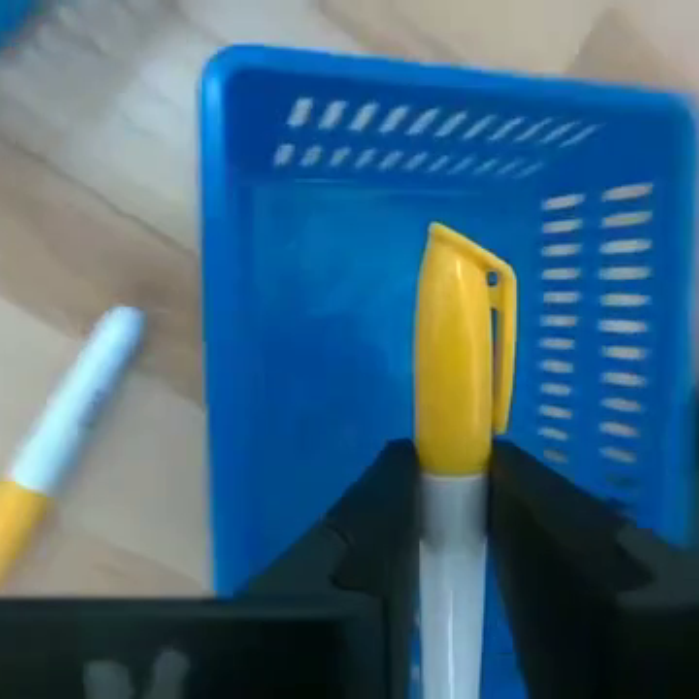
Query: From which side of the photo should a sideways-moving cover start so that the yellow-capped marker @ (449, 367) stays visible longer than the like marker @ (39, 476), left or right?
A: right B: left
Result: B
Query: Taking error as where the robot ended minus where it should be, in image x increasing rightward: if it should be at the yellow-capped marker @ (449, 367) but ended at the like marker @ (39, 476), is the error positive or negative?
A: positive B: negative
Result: B
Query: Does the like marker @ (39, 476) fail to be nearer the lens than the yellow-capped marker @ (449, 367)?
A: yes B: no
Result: A
